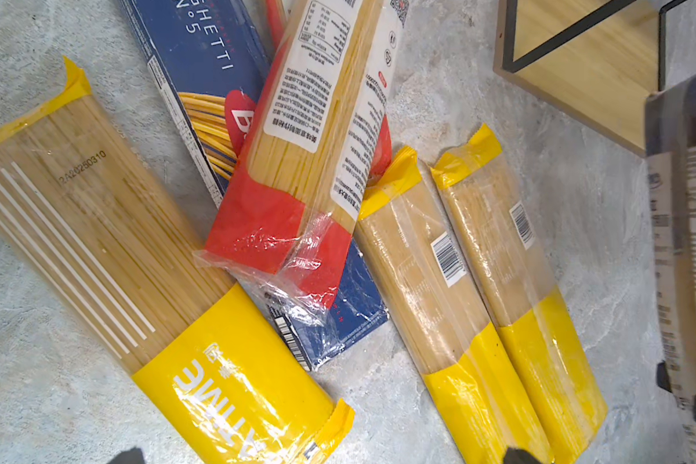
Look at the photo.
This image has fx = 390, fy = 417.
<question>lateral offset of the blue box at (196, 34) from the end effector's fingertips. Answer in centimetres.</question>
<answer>left 8.0</answer>
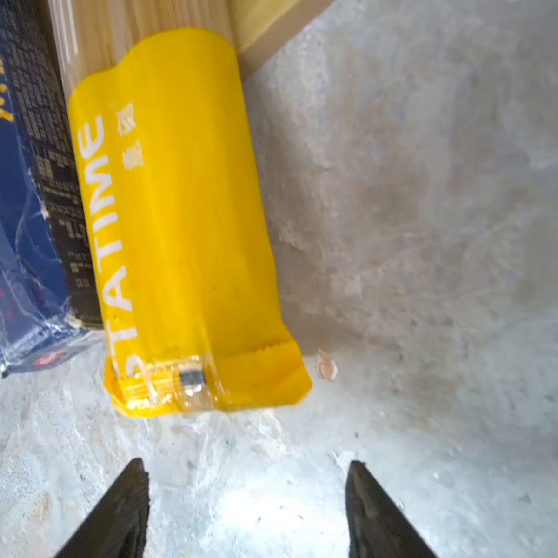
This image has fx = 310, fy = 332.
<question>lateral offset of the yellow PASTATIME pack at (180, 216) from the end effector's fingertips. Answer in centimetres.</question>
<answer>left 2.7</answer>
